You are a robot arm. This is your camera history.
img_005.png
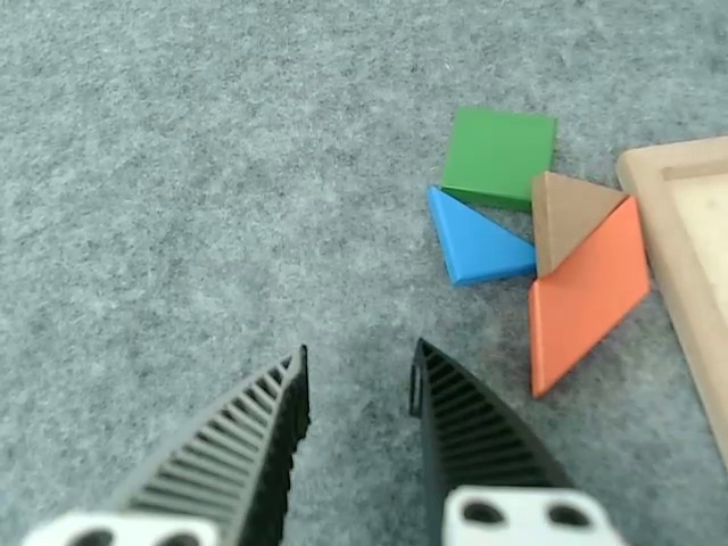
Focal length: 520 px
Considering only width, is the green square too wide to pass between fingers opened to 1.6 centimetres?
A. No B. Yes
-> B.
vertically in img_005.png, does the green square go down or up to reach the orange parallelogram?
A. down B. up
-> A.
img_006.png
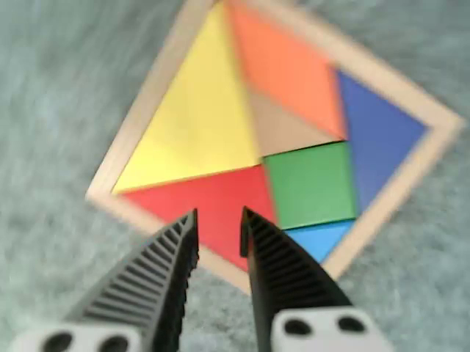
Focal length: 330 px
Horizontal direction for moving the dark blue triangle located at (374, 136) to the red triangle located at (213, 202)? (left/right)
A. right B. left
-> B.
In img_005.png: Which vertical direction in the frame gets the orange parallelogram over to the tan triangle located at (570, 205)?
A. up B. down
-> A.
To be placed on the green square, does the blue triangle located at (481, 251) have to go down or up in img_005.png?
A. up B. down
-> A.
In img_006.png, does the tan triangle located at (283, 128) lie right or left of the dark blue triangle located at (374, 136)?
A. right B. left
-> B.
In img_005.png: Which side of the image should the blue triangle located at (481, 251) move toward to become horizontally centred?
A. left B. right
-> A.
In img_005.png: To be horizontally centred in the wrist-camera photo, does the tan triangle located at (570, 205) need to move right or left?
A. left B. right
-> A.
